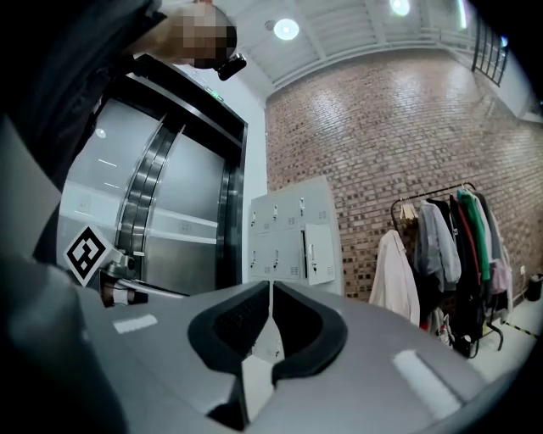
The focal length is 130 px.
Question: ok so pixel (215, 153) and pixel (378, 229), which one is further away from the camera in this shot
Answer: pixel (215, 153)

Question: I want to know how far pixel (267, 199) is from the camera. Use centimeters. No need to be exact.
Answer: 140 centimeters

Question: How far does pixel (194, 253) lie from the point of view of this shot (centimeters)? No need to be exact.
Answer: 109 centimeters

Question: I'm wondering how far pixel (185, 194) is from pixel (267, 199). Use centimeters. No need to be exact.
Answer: 85 centimeters

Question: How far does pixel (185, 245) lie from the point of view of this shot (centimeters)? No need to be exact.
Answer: 103 centimeters

